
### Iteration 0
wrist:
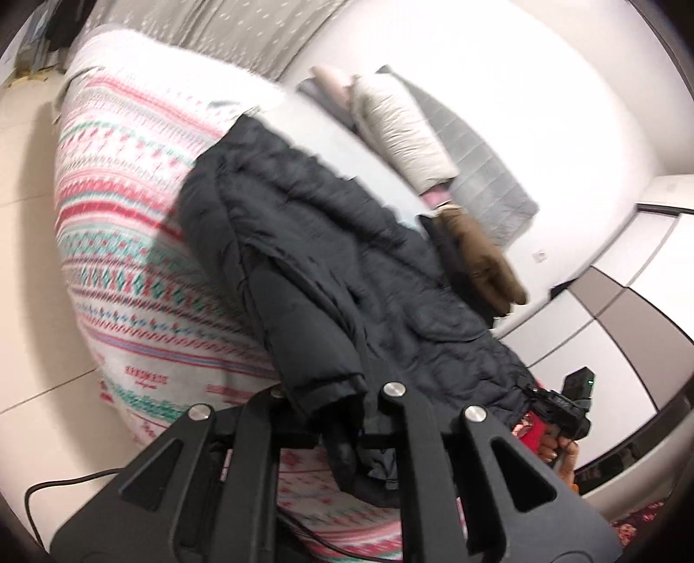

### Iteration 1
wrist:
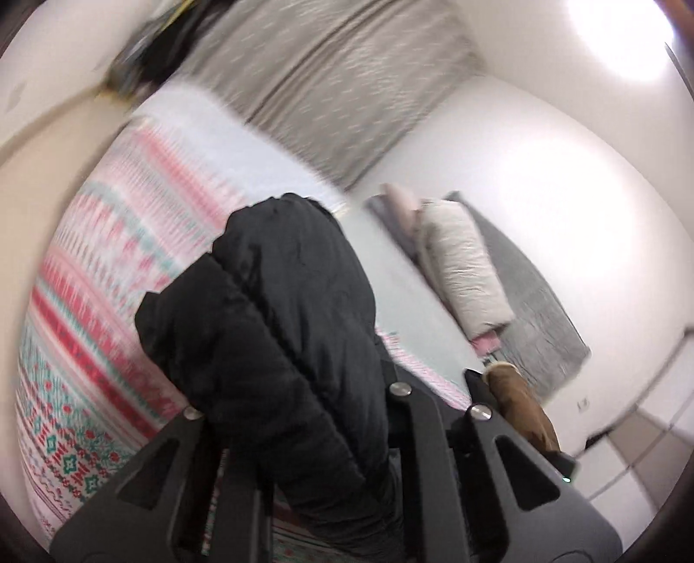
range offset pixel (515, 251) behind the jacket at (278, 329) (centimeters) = 168.9
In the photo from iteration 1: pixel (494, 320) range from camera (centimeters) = 133.2
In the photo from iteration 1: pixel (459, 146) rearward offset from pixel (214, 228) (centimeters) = 196.4
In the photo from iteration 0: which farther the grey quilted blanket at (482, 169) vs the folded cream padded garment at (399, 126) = grey quilted blanket
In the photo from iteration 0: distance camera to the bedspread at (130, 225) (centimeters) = 18.0
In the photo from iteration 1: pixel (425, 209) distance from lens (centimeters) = 158.7
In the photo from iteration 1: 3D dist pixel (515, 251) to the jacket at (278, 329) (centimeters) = 219.8
